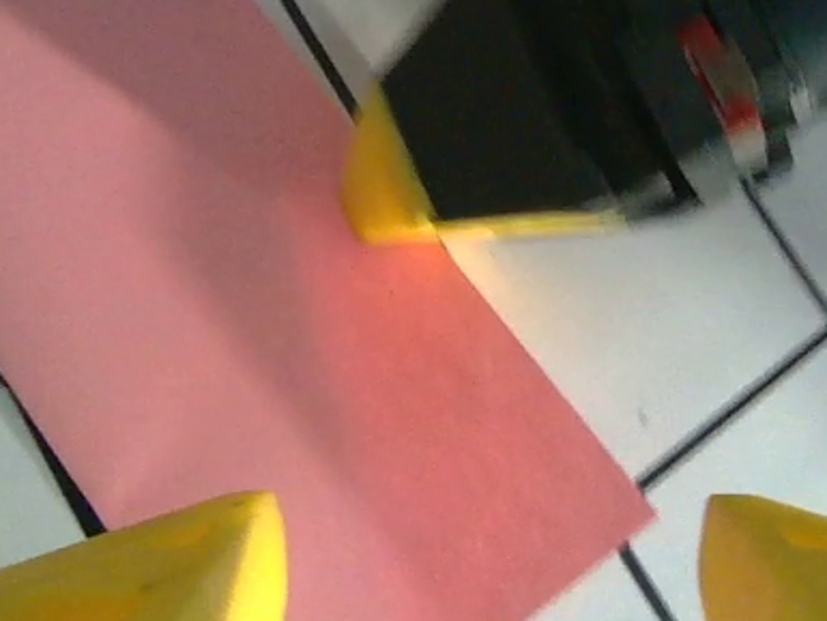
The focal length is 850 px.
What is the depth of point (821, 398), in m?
0.248
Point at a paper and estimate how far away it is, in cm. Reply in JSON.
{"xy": [183, 265], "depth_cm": 19.8}
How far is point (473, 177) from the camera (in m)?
0.175
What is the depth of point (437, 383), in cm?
21.0
